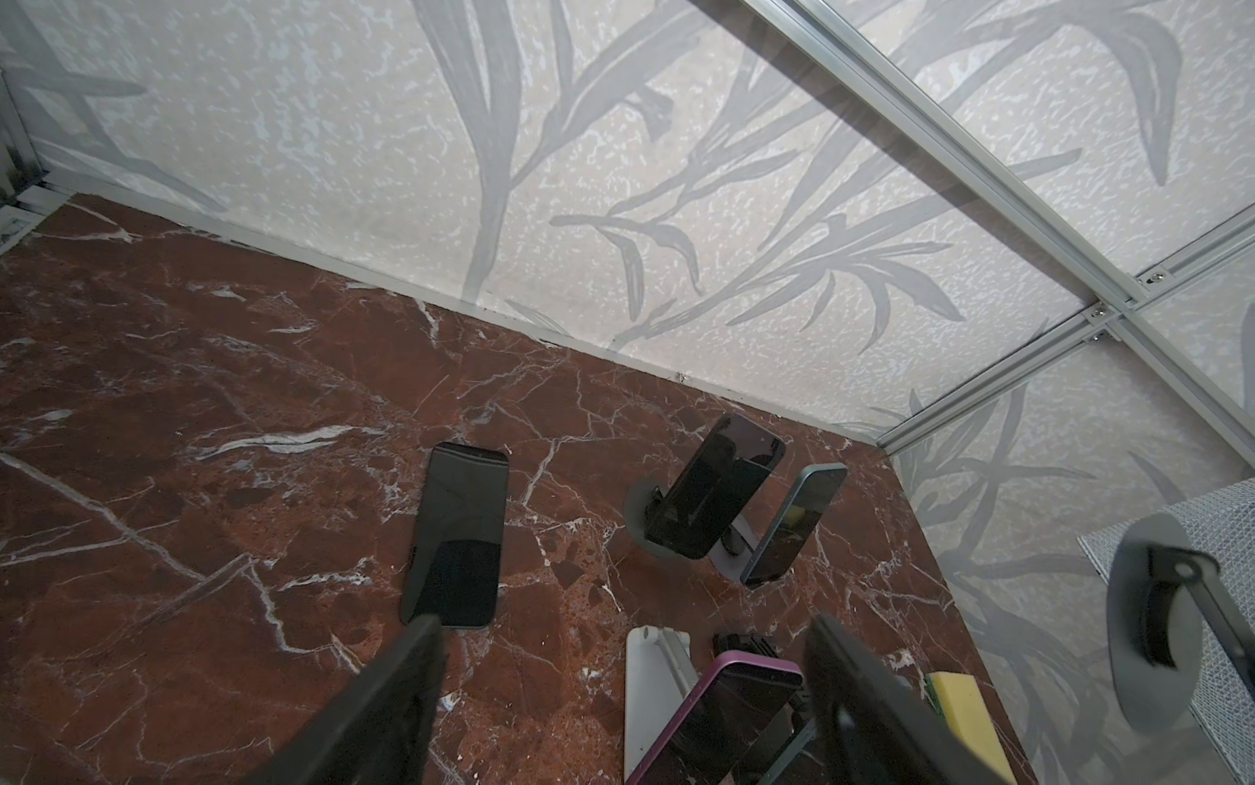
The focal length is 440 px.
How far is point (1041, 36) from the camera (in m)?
0.394
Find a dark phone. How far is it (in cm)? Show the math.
Position in the image: (738, 453)
Edges: (671, 549), (759, 426)
Apparent span = √((759 − 671)² + (549 − 426)²) = 151 px
Actual span ≈ 14.4 cm
Distance from the camera = focal length × actual span / apparent span = 440 × 14.4 / 151 = 42.0 cm
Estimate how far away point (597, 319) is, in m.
0.598
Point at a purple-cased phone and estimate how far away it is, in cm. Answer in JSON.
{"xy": [747, 685], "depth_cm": 28.7}
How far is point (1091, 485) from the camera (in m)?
0.622
